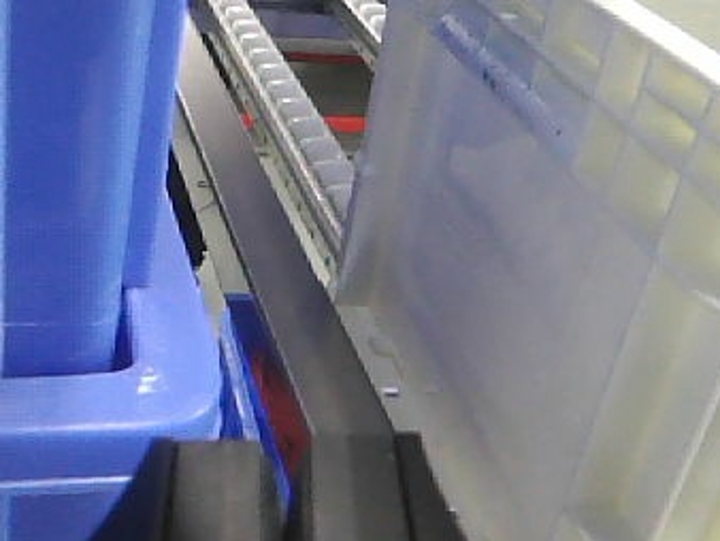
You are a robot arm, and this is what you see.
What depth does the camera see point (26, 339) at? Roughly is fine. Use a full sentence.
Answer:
The distance from the camera to point (26, 339) is 8 inches.
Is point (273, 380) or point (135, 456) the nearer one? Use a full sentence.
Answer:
Looking at point (273, 380) and point (135, 456), what sits nearer the lens is point (135, 456).
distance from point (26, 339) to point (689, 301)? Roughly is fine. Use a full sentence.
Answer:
Taking depth into account, point (26, 339) and point (689, 301) are 7 inches apart.
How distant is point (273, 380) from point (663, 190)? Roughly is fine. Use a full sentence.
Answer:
From point (663, 190) to point (273, 380) it is 10 inches.
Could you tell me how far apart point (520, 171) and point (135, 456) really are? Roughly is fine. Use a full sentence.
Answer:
The distance from point (520, 171) to point (135, 456) is 8 inches.
